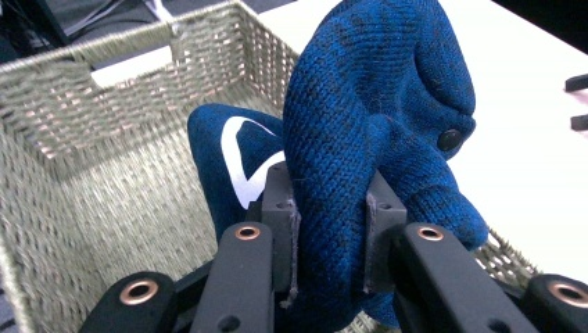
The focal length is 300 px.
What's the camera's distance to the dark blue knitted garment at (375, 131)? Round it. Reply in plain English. Depth: 0.10 m.
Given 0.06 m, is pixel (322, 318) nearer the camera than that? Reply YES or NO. NO.
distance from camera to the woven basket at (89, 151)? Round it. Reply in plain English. Its depth is about 0.34 m.
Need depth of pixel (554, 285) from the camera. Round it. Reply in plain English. The camera is 0.06 m from pixel (554, 285).
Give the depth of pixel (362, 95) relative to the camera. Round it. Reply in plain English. 0.10 m or so.
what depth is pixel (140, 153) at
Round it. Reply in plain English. 0.34 m.
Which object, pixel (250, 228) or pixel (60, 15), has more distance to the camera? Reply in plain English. My answer is pixel (60, 15).
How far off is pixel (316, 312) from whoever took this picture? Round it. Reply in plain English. 0.08 m or so.
